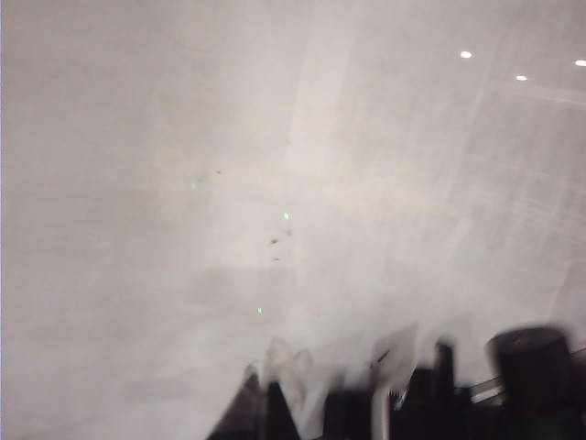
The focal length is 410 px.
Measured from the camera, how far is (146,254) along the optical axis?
0.267 metres

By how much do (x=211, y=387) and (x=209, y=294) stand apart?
0.087 m

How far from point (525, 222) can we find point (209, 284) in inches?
15.21

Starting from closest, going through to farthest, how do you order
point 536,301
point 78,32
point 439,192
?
1. point 78,32
2. point 439,192
3. point 536,301

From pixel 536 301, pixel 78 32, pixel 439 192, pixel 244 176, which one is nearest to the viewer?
pixel 78 32

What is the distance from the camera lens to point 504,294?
536 millimetres

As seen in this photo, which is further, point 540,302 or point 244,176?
point 540,302

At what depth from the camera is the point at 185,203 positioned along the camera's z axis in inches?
10.53

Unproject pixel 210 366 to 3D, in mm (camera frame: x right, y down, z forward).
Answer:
(-71, 114, 328)

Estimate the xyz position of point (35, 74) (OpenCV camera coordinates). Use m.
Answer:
(-0.129, -0.071, 0.203)

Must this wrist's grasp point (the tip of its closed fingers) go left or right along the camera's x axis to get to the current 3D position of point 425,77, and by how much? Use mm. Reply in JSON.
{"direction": "right", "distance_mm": 108}

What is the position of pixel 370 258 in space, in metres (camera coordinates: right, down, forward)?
(0.064, 0.035, 0.380)

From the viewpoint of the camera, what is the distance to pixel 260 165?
0.285m

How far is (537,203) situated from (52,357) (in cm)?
50.1

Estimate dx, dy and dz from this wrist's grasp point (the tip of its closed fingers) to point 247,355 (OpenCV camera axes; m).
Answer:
(-0.035, 0.073, 0.250)

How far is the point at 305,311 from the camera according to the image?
36.1cm

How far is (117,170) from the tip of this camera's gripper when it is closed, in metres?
0.185

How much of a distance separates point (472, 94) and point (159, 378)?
34.5 centimetres

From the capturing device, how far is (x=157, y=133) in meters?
0.242

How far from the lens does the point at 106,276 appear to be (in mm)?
259

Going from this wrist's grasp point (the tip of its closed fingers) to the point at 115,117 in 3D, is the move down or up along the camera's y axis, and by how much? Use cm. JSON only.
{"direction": "up", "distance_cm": 9.4}

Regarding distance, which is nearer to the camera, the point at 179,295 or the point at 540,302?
the point at 179,295

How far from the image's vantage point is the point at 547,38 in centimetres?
38.9

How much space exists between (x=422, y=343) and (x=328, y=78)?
0.331 meters

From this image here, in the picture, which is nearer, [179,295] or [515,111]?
[179,295]

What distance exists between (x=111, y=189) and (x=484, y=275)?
1.385 ft

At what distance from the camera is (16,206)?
0.220 meters
